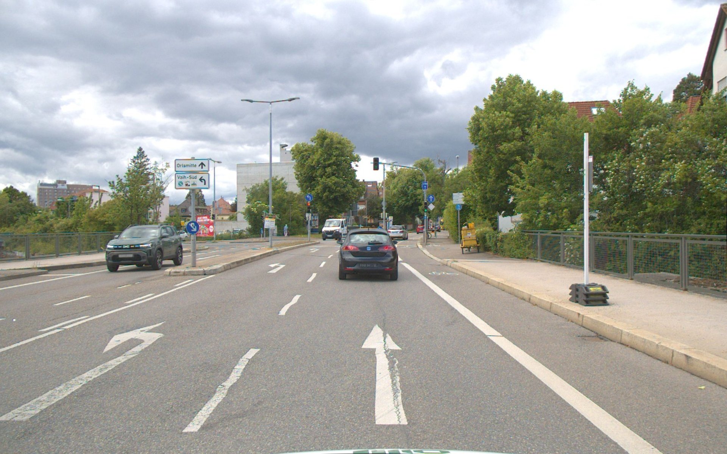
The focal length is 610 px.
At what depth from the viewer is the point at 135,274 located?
69.6ft

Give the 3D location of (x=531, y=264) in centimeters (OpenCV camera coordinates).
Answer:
(567, 137, 2134)

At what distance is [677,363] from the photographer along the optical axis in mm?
7069

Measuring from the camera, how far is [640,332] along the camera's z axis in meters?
8.38

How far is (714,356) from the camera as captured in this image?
6.69m

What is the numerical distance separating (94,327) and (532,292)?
8.68 metres

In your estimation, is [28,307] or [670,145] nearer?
[28,307]

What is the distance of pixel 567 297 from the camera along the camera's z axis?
12.2 m

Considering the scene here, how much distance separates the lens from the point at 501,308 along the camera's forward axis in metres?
12.1

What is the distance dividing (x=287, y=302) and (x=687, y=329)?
729 centimetres

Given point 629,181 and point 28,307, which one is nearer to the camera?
point 28,307

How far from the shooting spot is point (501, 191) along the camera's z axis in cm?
2874

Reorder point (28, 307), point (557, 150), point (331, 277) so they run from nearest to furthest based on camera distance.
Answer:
point (28, 307) → point (331, 277) → point (557, 150)

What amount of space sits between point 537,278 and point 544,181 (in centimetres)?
850

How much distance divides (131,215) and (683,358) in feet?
159

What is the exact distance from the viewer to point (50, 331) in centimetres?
915

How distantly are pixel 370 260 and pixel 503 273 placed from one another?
13.9ft

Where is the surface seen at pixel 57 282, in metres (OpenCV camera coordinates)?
(-9.66, 1.75, 18.93)

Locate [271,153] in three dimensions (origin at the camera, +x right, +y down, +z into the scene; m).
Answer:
(-5.72, -3.90, 35.54)

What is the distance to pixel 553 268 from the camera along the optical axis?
63.2ft

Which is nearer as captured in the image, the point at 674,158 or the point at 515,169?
the point at 674,158

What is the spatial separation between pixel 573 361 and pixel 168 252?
18930mm

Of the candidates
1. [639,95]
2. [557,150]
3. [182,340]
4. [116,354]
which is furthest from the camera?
[557,150]
